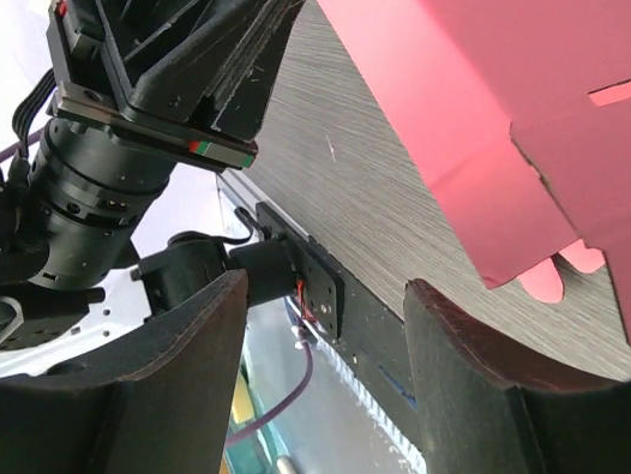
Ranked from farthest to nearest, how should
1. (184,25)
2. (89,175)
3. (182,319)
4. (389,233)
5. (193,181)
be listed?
1. (193,181)
2. (389,233)
3. (89,175)
4. (184,25)
5. (182,319)

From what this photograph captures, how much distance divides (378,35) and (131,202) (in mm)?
144

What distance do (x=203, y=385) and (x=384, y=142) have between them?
227 millimetres

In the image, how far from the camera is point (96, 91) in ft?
0.59

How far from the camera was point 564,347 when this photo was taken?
207 millimetres

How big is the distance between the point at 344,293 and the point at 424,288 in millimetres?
288

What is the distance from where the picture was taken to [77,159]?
0.662 feet

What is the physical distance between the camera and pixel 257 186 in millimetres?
570

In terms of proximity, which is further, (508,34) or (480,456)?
(508,34)

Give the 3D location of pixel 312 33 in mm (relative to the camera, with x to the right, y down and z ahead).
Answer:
(-2, -151, 344)

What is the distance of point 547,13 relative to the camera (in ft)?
0.38

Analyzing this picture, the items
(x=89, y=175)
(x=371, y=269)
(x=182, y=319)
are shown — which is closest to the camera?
(x=182, y=319)

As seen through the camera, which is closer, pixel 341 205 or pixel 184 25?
pixel 184 25

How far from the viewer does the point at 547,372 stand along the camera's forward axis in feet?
0.23

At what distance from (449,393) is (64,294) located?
23.8cm

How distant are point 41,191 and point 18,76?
1.531 feet

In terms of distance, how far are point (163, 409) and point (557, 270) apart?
177 mm

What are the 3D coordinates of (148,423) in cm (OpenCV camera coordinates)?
(-2.5, 2.8, 7.1)

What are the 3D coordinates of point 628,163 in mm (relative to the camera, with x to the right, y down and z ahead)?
(66, -15, 95)

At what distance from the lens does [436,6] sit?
0.377 ft

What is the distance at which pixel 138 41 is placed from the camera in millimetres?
187

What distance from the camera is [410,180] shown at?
282 mm
